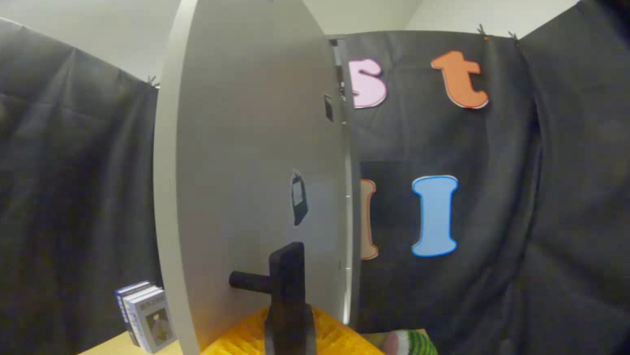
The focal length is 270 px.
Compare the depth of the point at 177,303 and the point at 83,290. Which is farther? Given the point at 177,303 and the point at 83,290, the farther one from the lens is the point at 83,290.
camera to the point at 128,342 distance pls From the lens, the point at 128,342 is about 60.9 cm away.
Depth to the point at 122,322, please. The point at 122,322 is at a depth of 68.8 cm.
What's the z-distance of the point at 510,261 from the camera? From the lens, the point at 510,261 is about 73.9 cm away.
